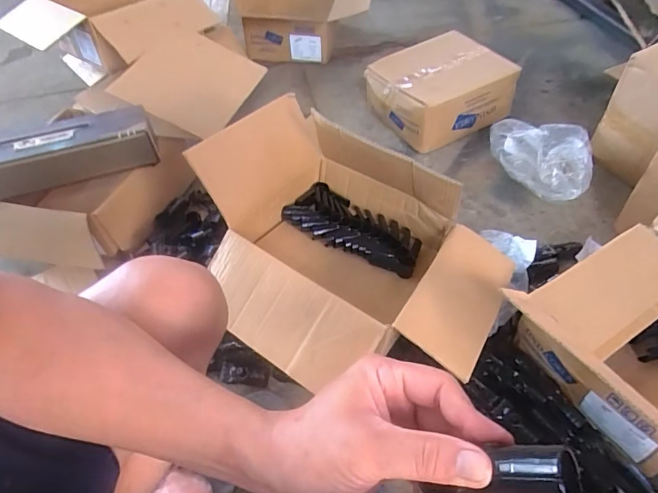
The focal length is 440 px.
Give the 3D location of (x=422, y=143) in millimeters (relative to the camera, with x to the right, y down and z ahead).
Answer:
(243, -268, 1142)

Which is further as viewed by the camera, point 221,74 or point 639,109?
point 221,74

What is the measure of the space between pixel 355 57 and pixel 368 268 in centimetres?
99.5

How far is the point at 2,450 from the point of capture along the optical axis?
352 mm

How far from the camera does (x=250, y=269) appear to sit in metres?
0.704

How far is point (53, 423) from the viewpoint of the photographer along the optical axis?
317 mm

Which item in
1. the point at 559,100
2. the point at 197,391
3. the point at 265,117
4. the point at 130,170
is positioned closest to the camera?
the point at 197,391

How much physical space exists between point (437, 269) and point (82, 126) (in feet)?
2.557

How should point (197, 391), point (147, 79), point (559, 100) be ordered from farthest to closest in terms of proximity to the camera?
point (559, 100), point (147, 79), point (197, 391)

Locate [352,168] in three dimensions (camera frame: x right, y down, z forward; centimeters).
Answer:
(4.6, -15.5, 87.1)

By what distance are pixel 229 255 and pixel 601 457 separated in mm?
637

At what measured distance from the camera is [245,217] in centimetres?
77.6

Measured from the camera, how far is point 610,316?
68.5cm

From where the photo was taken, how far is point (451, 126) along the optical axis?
1.127 m

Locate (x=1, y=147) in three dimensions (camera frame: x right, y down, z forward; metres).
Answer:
(-0.669, -0.202, 0.936)

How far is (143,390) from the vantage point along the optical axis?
0.975ft

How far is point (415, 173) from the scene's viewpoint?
73.9cm

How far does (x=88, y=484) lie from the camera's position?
38.3 cm

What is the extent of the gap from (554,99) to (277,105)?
962 mm

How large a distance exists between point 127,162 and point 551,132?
95.5 centimetres

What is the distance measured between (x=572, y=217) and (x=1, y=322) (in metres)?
1.040

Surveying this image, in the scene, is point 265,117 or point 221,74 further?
point 221,74

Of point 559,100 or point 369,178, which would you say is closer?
point 369,178
